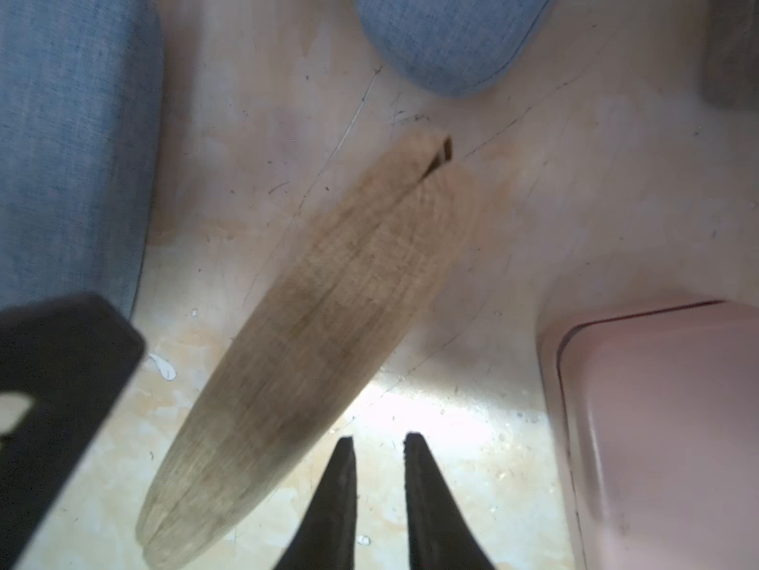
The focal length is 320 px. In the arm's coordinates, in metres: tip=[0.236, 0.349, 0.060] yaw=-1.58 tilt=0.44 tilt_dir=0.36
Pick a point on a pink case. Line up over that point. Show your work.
Pink case: pixel (688, 433)
Going straight down, the gripper lands at: (395, 395)
Gap right in the picture ≈ 0.097 m
Gap up in the picture ≈ 0.006 m (as if seen from straight overhead; perspective puts the point's pixel below the landing spot)
Picture right, in the arm's axes = (cos(yaw), sin(yaw)) = (cos(-1.58), sin(-1.58)) = (-0.009, -1.000)
Picture up, in the arm's axes = (-sin(yaw), cos(yaw)) = (1.000, -0.009)
Move = gap right × picture right + gap up × picture up = 0.097 × (-0.009, -1.000) + 0.006 × (1.000, -0.009) = (0.005, -0.097) m
New position = tip + move = (0.236, 0.349) + (0.005, -0.097) = (0.241, 0.252) m
Length of the move = √(0.005² + (-0.097)²) = 0.097 m
Lined up to begin with (within 0.02 m)? 0.097 ≥ 0.02, so no
